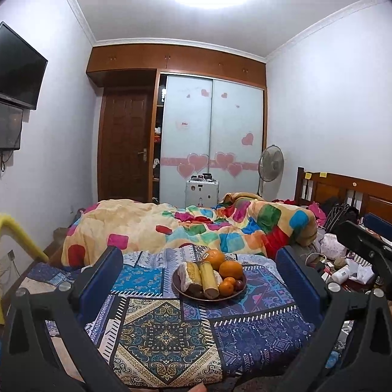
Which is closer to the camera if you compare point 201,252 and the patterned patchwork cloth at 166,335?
the patterned patchwork cloth at 166,335
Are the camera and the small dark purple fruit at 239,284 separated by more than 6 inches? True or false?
true
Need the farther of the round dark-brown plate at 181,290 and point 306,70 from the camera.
point 306,70
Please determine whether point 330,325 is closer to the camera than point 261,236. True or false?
true
